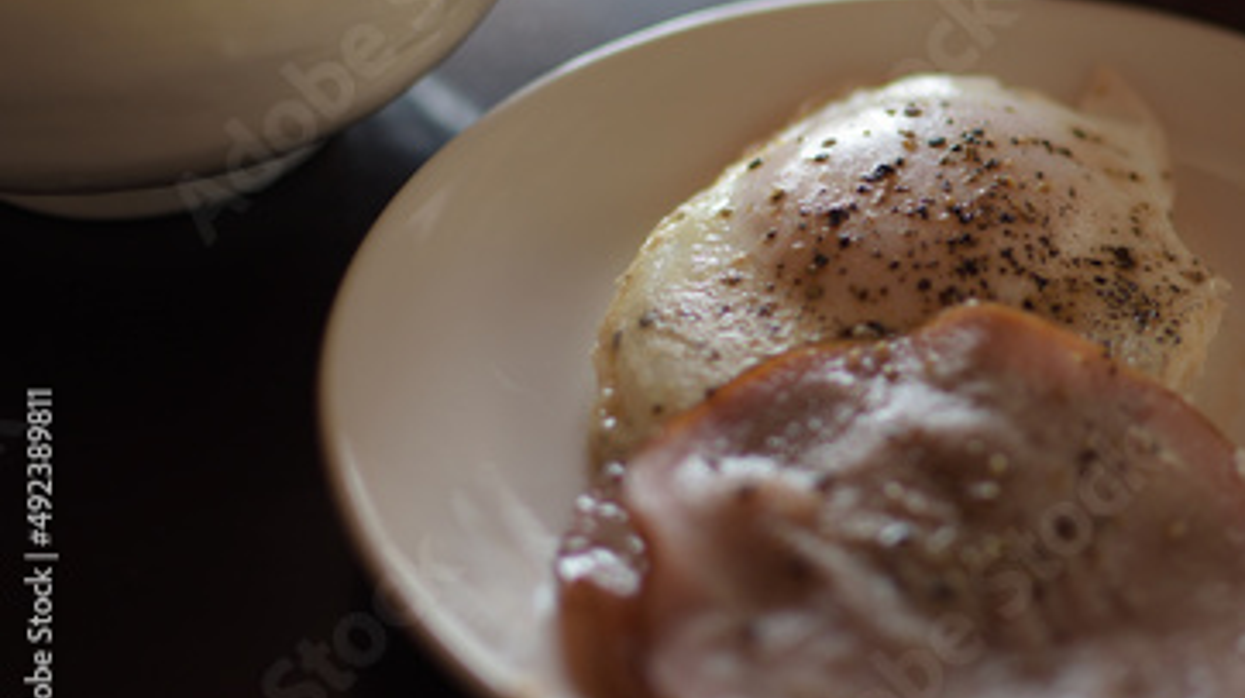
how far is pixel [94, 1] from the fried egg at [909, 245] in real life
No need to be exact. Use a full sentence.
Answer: In the real scene, the fried egg at [909, 245] and pixel [94, 1] are separated by 4 inches, point to point.
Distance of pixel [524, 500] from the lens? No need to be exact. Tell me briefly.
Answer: The distance between the lens and pixel [524, 500] is 13 inches.
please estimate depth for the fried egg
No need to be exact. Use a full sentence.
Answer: From where the picture was taken, the fried egg is about 14 inches away.
